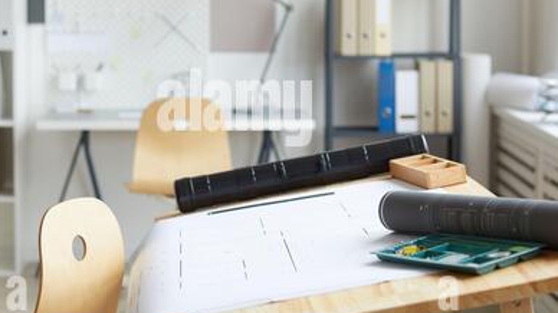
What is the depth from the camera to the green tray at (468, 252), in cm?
167.1
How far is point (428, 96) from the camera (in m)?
4.906
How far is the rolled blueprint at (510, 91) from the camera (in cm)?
468.4
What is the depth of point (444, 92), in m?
4.906
